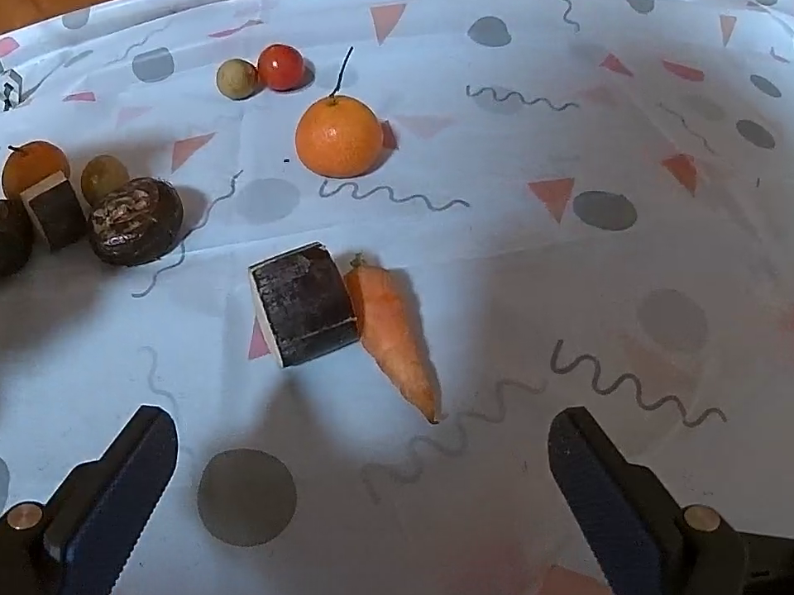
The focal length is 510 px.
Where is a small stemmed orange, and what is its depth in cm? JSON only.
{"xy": [340, 135], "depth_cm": 22.4}
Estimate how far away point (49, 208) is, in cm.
19.8
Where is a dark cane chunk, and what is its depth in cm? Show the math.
Location: (307, 305)
Edges: (283, 253), (322, 356)
Size in pixels = sqrt((322 - 283)**2 + (356 - 253)**2) = 110 px
Real size ~ 3.6 cm
Depth = focal length * real size / size in pixels = 510 * 3.6 / 110 = 16.7 cm
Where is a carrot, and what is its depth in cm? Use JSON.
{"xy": [394, 338], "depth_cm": 16.3}
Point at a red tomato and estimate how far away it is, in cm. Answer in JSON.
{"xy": [282, 67], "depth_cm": 28.9}
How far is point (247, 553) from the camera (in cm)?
12.6
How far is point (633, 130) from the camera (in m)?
0.26
